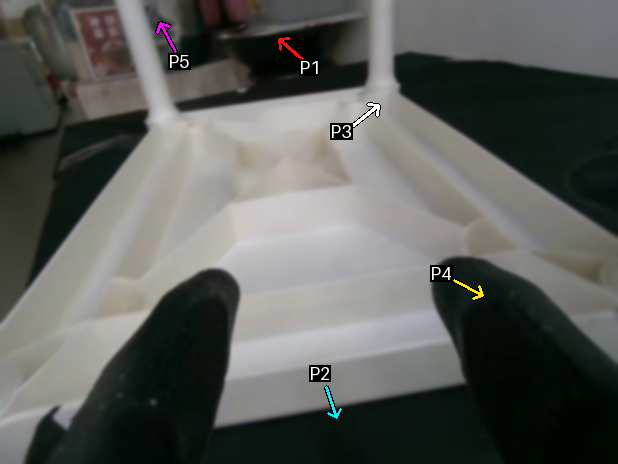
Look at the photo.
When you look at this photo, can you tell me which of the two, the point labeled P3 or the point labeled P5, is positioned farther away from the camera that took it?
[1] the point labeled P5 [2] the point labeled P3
1
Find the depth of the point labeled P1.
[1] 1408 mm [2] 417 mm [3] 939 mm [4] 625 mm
3
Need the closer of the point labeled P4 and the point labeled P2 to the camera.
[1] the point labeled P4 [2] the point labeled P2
1
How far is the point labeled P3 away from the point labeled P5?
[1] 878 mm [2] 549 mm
1
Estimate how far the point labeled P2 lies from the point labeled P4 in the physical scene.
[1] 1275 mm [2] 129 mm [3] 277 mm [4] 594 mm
2
